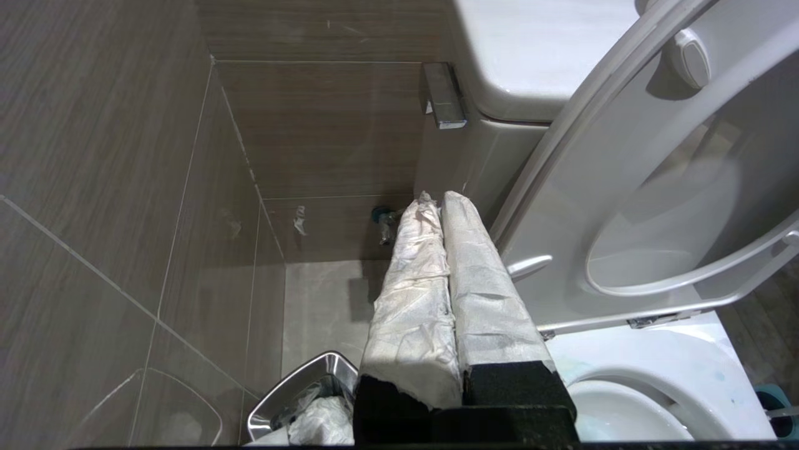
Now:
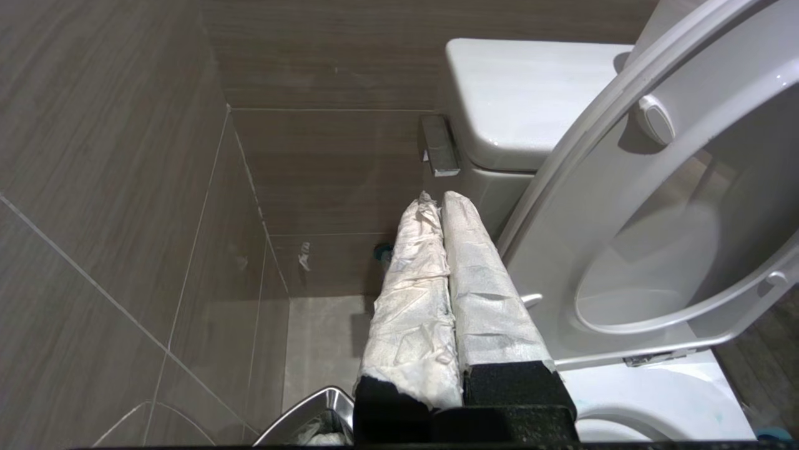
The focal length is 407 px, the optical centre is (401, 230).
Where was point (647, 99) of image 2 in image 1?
[684, 33]
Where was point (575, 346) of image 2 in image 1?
[581, 308]
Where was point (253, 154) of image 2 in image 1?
[241, 111]
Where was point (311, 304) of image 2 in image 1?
[307, 269]
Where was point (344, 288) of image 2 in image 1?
[341, 252]
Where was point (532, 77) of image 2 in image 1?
[547, 17]
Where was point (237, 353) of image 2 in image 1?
[233, 319]
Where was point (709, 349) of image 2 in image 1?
[713, 310]
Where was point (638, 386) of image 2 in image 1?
[642, 348]
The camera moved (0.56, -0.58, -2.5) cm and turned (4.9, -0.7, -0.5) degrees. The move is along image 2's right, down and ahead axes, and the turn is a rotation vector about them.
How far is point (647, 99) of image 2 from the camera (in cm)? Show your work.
Match in image 1: (684, 33)
Lens distortion: small
With the camera's turn undone = (684, 33) rotated by (-4.9, 0.7, 0.5) degrees = (682, 75)
Parallax in x = 682 - 647 = 35 px
Pixels from centre = 682 - 401 = 281 px
Depth = (focal length * move right - pixels from centre * move ahead) / parallax = (407 * 0.56 - 281 * (-2.5)) / 35 = (227.92 - (-702.5)) / 35 = 930.42 / 35 = 26.6 cm
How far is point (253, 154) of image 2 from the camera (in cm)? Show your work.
Match in image 1: (241, 111)
Lens distortion: small
With the camera's turn undone = (241, 111) rotated by (-4.9, 0.7, 0.5) degrees = (251, 147)
Parallax in y = 147 - 154 = -7 px, too small to triangulate
Depth by eye: about 65.3 cm
